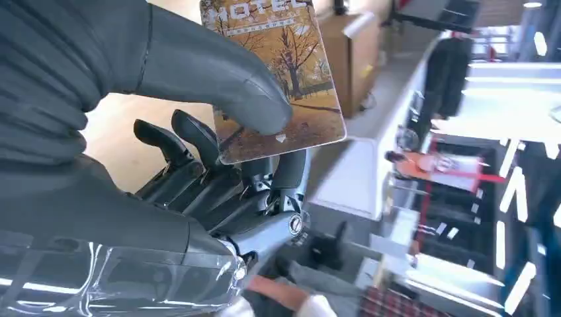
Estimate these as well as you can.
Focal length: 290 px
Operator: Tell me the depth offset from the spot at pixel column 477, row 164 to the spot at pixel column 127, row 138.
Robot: about -249 millimetres
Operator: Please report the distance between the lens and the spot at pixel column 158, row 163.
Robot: about 443 millimetres
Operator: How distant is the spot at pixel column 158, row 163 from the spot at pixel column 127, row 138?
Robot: about 65 millimetres
